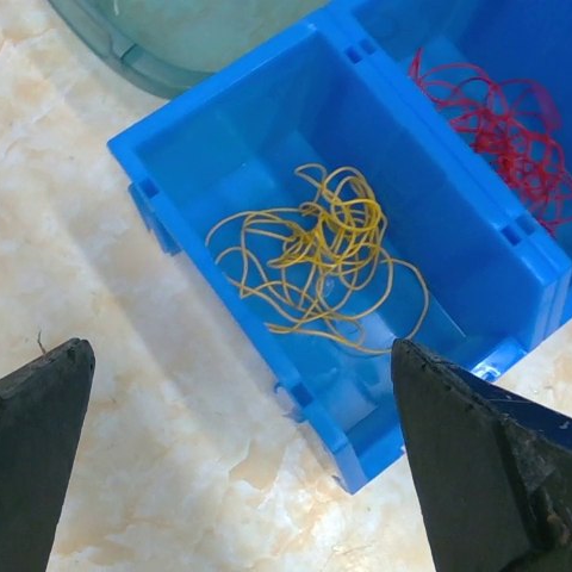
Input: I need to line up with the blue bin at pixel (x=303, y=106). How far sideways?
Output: right: 45mm
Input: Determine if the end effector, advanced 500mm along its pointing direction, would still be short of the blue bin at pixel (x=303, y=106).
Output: no
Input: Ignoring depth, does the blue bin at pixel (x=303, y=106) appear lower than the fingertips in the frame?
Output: no
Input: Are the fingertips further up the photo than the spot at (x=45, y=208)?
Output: no
